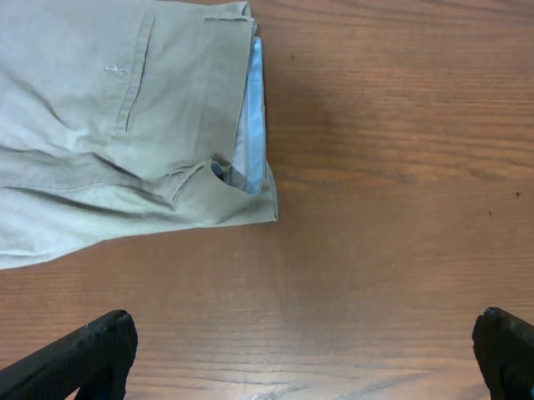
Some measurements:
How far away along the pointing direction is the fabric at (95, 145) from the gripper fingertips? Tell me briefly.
26.0 centimetres or so.
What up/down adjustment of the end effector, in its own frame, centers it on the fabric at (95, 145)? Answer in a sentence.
Shift 3.1 centimetres down.
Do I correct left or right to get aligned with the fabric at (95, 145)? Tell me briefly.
Left, I think.
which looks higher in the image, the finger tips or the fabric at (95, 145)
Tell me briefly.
In the image, the fabric at (95, 145) appears higher than the finger tips.
